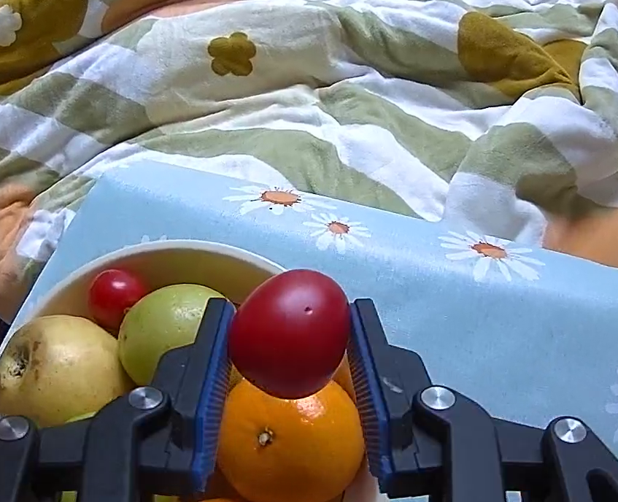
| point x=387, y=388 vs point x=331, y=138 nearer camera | point x=387, y=388 |
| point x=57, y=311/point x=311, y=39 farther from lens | point x=311, y=39 |
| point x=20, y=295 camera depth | 49.2 centimeters |
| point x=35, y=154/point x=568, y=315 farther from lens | point x=35, y=154 |
